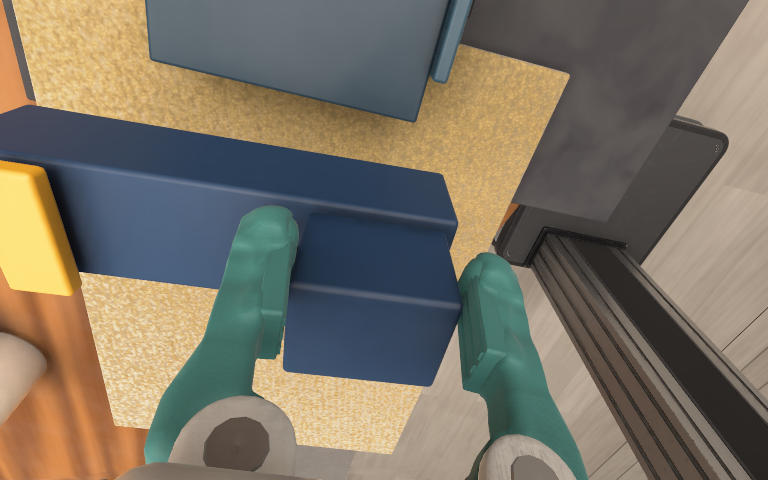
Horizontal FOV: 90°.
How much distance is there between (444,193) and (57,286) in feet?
0.50

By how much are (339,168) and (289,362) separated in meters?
0.08

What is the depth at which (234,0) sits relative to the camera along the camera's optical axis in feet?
0.59

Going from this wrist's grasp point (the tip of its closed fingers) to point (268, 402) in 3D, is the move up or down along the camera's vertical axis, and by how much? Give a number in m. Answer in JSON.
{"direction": "down", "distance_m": 0.021}

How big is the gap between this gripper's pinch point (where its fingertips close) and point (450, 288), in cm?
2.4

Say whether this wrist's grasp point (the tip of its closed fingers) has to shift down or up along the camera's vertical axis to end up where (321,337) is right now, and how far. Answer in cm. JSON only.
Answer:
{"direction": "down", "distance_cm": 2.3}

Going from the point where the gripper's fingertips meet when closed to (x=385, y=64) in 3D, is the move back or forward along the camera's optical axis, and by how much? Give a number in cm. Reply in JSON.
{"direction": "forward", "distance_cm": 7.5}

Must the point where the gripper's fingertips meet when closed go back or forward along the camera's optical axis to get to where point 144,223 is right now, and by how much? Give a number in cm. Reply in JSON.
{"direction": "forward", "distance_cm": 2.0}

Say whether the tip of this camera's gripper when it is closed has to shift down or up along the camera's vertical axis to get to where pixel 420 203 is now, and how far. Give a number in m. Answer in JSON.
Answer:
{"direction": "up", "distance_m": 0.021}

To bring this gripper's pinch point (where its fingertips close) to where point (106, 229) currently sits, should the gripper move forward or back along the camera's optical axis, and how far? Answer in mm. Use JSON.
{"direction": "forward", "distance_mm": 21}

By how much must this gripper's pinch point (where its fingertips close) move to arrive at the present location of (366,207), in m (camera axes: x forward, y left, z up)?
(0.018, 0.005, 0.018)

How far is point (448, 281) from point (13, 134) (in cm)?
16.1

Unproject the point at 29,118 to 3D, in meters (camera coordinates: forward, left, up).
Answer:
(0.150, 0.137, 0.047)

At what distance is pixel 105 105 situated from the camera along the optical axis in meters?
0.26

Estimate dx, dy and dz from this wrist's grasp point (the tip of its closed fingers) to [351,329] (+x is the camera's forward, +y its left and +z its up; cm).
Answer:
(-0.5, 0.9, -2.1)

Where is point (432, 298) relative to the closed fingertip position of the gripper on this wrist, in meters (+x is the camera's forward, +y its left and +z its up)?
(-0.010, -0.015, -0.011)

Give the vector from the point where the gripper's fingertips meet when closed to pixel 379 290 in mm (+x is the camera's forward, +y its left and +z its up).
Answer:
(-11, 0, -8)

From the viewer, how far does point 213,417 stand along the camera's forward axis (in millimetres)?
61

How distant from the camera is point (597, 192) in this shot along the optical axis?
0.31 meters

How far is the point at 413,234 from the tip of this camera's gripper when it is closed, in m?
0.02
